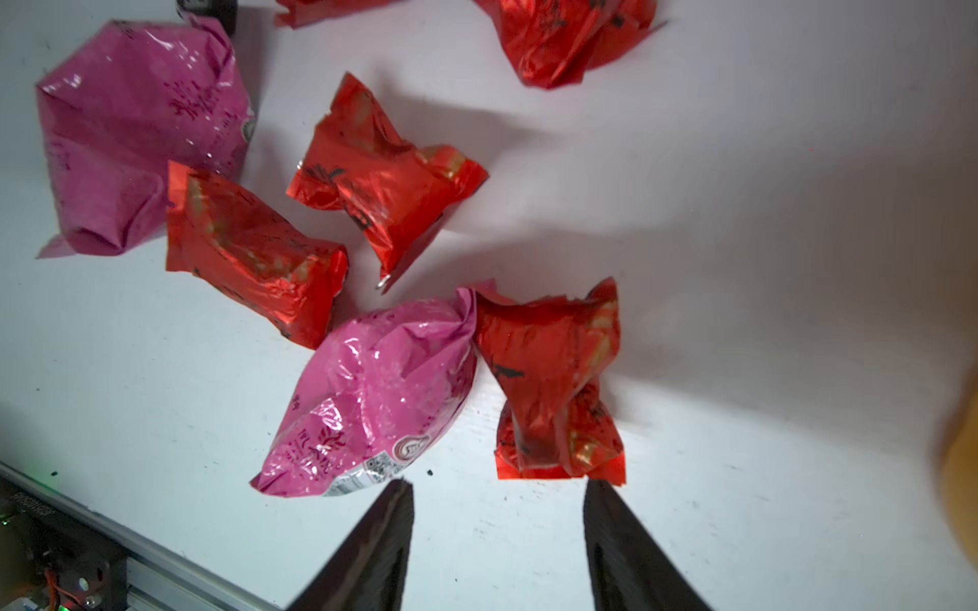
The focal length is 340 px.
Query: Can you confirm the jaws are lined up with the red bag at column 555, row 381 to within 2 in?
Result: Yes
